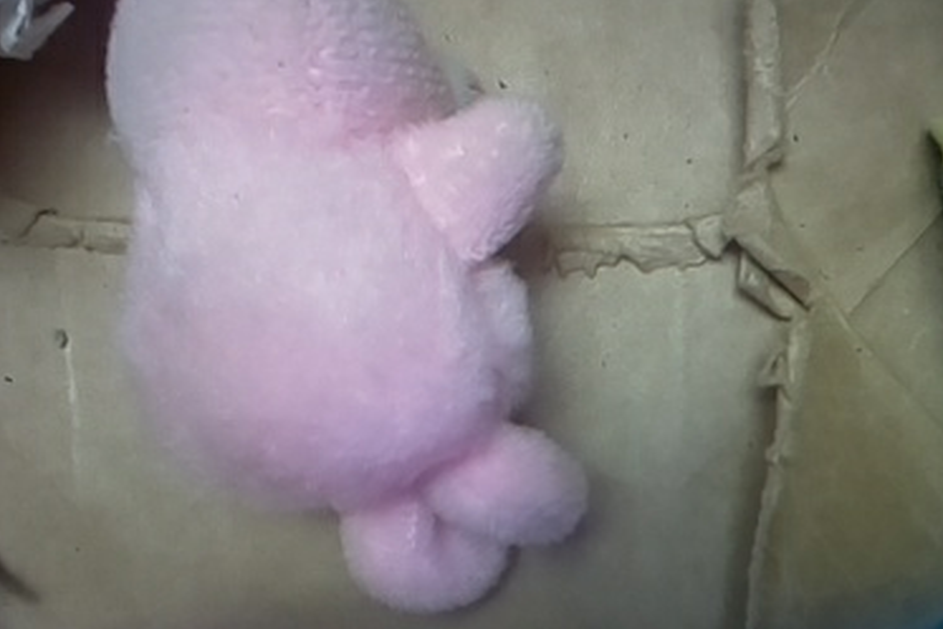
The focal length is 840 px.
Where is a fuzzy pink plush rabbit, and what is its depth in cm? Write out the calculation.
Location: (329, 314)
Endpoints: (135, 211), (546, 182)
Size in the image = √((546 − 135)² + (211 − 182)²) = 412 px
Actual size ≈ 4.0 cm
Distance = focal length × actual size / size in the image = 840 × 4.0 / 412 = 8.2 cm
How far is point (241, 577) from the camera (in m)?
0.111
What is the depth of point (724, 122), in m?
0.113
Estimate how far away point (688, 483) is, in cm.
11.4
